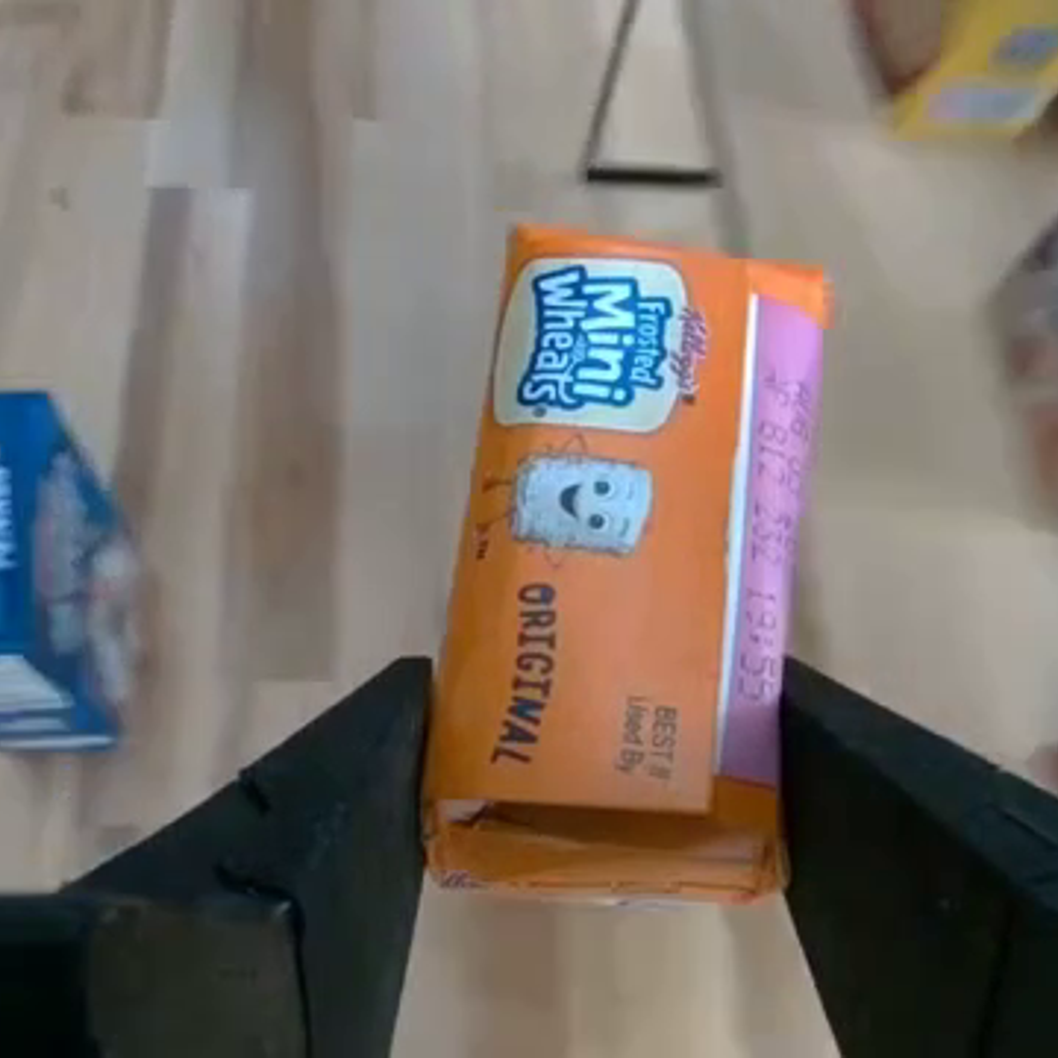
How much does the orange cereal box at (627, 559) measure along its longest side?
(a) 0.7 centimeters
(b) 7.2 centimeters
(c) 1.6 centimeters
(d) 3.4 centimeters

(b) 7.2 centimeters

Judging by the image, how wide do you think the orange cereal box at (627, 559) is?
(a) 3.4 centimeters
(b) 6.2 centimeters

(a) 3.4 centimeters

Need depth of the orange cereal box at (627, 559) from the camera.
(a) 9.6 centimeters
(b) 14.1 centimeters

(a) 9.6 centimeters

